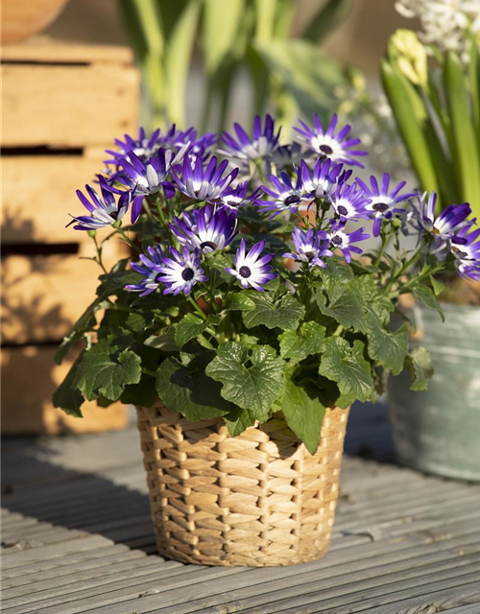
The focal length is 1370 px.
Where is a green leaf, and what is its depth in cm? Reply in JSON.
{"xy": [410, 123], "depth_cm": 116.8}
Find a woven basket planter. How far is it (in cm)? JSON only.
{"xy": [239, 488], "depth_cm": 93.6}
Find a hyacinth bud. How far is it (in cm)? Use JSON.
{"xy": [409, 56], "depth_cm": 121.1}
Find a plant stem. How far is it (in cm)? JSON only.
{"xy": [407, 265], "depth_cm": 93.1}
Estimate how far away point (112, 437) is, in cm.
131.0
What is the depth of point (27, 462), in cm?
122.6
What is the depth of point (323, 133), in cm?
96.9
